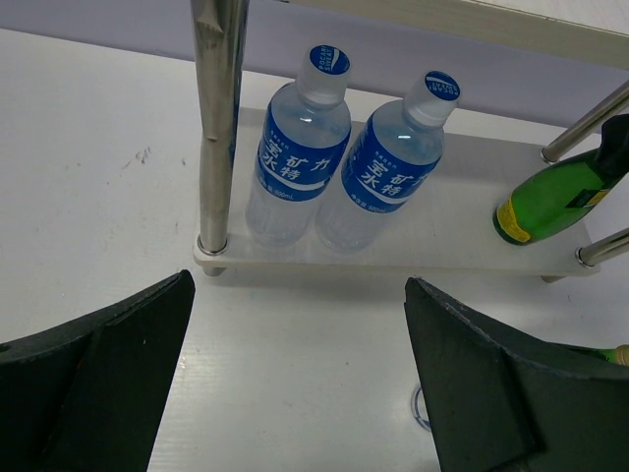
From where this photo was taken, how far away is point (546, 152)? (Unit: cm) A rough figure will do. 54 cm
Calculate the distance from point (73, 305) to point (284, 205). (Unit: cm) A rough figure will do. 25 cm
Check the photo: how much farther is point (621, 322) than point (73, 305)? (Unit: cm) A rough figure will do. 15 cm
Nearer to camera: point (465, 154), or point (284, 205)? point (284, 205)
